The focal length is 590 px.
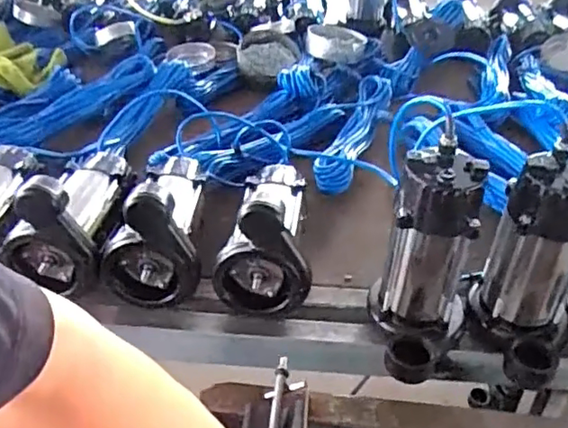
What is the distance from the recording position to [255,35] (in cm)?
139.2

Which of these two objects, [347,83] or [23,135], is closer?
[23,135]

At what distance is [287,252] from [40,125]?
0.635m

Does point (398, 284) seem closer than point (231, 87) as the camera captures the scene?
Yes

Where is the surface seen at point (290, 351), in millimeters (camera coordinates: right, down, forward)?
(8, 176, 754)

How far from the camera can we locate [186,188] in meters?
0.882

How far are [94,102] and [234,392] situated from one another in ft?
2.306

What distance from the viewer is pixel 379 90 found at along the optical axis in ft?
3.906

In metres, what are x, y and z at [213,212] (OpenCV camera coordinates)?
(-0.116, -0.003, 0.977)

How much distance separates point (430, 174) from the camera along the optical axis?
0.632 meters

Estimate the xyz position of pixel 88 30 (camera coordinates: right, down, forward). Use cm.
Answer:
(-47.4, -44.6, 143.5)

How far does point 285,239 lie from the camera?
0.704 metres

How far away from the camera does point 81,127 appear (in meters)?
1.109

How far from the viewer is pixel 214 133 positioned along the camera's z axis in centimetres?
104.7

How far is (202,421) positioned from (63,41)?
129.9cm

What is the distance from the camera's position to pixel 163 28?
1.462 m

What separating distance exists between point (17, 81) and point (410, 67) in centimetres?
86.0

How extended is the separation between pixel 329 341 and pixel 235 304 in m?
0.130

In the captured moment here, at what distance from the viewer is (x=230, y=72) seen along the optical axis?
1315 millimetres

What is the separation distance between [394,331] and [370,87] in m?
0.642

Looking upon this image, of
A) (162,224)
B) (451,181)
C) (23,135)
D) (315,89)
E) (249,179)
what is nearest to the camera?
(451,181)

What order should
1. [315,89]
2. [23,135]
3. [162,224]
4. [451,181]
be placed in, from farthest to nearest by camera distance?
[315,89] > [23,135] > [162,224] > [451,181]

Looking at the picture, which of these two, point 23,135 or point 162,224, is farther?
point 23,135
